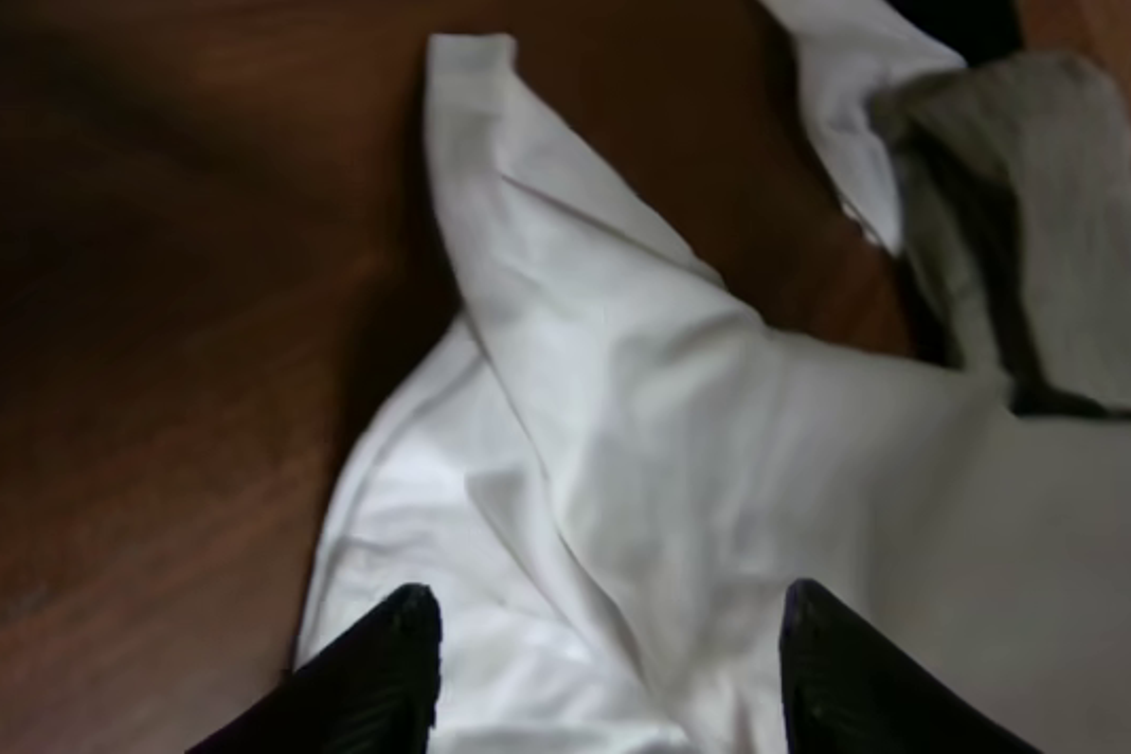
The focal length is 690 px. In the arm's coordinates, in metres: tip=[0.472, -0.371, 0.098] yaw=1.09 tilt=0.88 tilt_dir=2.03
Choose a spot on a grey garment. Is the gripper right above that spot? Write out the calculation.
Grey garment: at (1064, 289)
Going straight down, the gripper lands at: (366, 571)
Error right in the picture ~ 0.293 m
Error up in the picture ~ 0.119 m
Picture right, in the arm's axes = (cos(yaw), sin(yaw)) = (cos(1.09), sin(1.09)) = (0.462, 0.887)
Picture up, in the arm's axes = (-sin(yaw), cos(yaw)) = (-0.887, 0.462)
Move = error right * picture right + error up * picture up = 0.293 * (0.462, 0.887) + 0.119 * (-0.887, 0.462) = (0.030, 0.315) m
New position = tip + move = (0.472, -0.371) + (0.030, 0.315) = (0.502, -0.056) m
Distance to move = sqrt(0.030**2 + 0.315**2) = 0.316 m
Lined up (within 0.02 m)? 0.316 >= 0.02, so no
